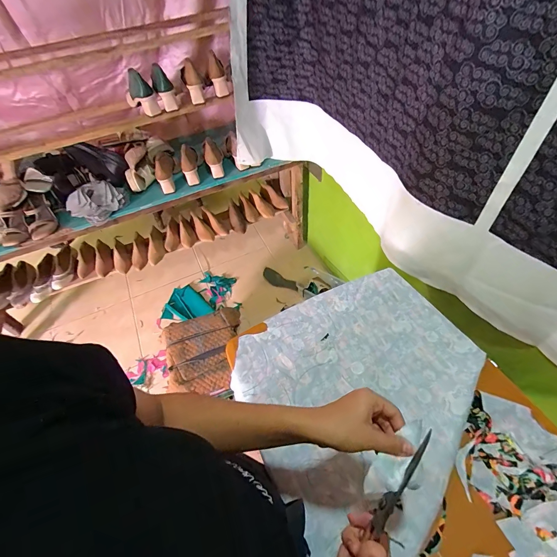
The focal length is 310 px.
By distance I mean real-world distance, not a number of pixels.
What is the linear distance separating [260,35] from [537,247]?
1.030m

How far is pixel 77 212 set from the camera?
1145mm

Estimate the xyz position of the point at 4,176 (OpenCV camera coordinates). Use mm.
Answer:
(-1015, -378, 1149)

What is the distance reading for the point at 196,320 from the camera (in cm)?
126.9

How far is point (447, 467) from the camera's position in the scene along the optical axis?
512mm

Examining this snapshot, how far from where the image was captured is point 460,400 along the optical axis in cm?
57.9

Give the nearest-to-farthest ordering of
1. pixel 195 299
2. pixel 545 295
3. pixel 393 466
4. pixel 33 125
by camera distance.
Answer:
pixel 393 466, pixel 545 295, pixel 33 125, pixel 195 299

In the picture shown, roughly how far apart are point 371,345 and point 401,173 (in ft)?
1.528

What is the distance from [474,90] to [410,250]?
41.9cm

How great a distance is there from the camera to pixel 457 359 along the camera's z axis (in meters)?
0.635

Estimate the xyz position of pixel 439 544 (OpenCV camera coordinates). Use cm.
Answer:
(24.1, 39.7, 46.6)

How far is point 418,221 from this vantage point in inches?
32.76

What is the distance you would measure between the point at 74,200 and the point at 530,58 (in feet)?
4.449

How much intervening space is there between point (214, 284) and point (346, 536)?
1.474 meters

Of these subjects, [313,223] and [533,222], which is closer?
[533,222]

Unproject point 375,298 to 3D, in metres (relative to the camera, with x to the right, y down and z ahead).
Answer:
(0.234, 0.049, 0.743)

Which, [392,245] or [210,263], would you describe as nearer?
[392,245]

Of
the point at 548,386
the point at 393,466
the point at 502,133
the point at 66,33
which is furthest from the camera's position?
the point at 66,33

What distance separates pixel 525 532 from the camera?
469 millimetres

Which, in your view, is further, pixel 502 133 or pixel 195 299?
pixel 195 299

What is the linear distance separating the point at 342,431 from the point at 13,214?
4.486 ft

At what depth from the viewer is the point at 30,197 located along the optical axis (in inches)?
45.84

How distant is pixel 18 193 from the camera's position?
1.167 m
